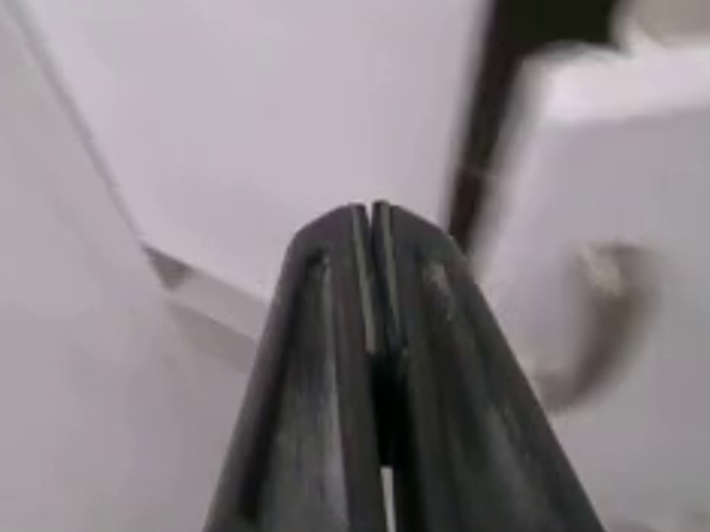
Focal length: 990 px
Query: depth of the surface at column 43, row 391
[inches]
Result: About 37.1 in from the camera.
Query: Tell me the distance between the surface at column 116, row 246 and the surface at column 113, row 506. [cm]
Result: Estimated: 25.8 cm.
